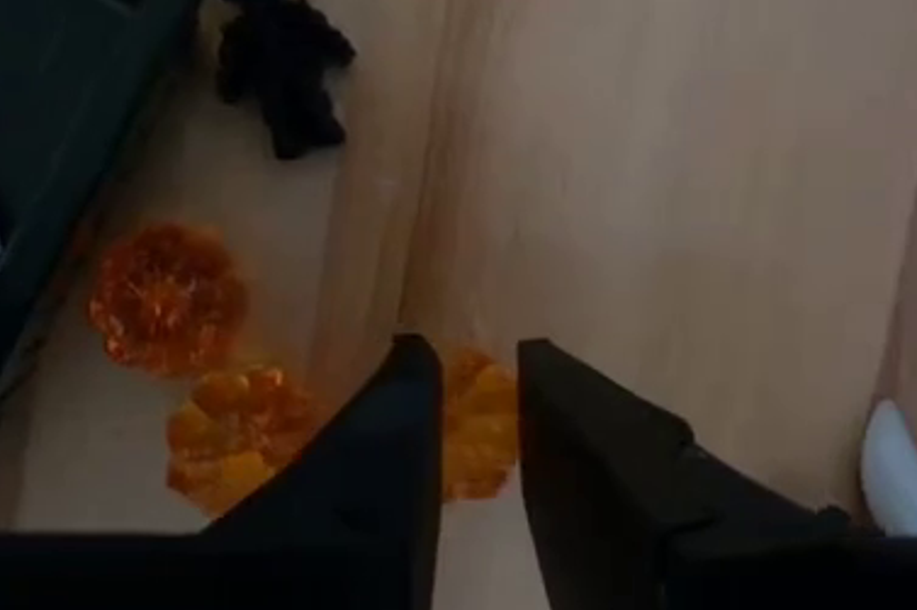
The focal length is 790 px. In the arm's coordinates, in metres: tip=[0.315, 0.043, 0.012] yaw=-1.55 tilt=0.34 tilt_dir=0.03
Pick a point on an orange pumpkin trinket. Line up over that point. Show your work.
Orange pumpkin trinket: pixel (477, 424)
Spot straight below the gripper: (490, 366)
Error right in the picture ≈ -0.002 m
Error up in the picture ≈ -0.008 m
Picture right, in the arm's axes = (cos(yaw), sin(yaw)) = (cos(-1.55), sin(-1.55)) = (0.021, -1.000)
Picture up, in the arm's axes = (-sin(yaw), cos(yaw)) = (1.000, 0.021)
Move = error right · picture right + error up · picture up = -0.002 · (0.021, -1.000) + (-0.008) · (1.000, 0.021) = (-0.008, 0.002) m
New position = tip + move = (0.315, 0.043) + (-0.008, 0.002) = (0.307, 0.045) m
Length of the move = √((-0.008)² + 0.002²) = 0.008 m
Lined up to begin with (within 0.02 m)? 0.008 < 0.02, so yes
